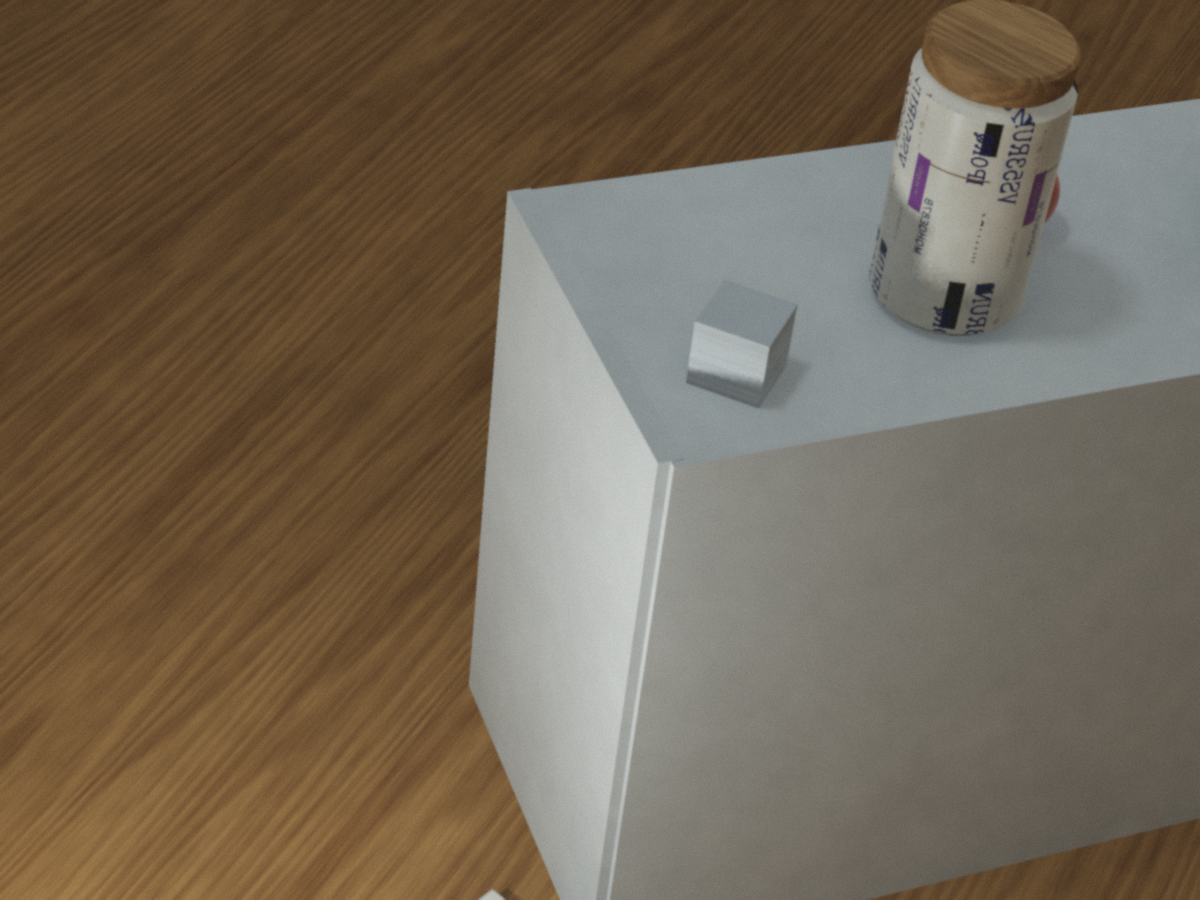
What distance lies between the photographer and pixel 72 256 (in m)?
1.622

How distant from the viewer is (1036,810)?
1.269m

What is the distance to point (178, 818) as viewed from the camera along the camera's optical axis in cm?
126.8

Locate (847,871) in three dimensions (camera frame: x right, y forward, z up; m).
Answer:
(0.129, 1.244, -0.220)

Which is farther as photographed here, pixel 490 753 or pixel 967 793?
pixel 490 753

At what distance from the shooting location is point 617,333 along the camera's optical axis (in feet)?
3.477

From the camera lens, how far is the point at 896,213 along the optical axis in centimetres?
105.5

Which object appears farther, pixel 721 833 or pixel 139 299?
pixel 139 299

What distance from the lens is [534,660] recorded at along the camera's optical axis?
4.008ft

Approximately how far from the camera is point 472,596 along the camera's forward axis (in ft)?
4.633

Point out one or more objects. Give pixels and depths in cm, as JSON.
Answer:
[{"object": "block", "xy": [741, 343], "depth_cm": 101.2}]

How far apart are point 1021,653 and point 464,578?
15.09 inches

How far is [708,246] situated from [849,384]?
0.365ft

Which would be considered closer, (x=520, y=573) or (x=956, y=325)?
(x=956, y=325)

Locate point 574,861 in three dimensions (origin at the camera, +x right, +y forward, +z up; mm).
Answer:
(-13, 1213, -209)

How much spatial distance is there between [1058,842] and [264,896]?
1.403 feet

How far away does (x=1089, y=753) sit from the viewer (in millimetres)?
1250

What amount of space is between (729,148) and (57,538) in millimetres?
627
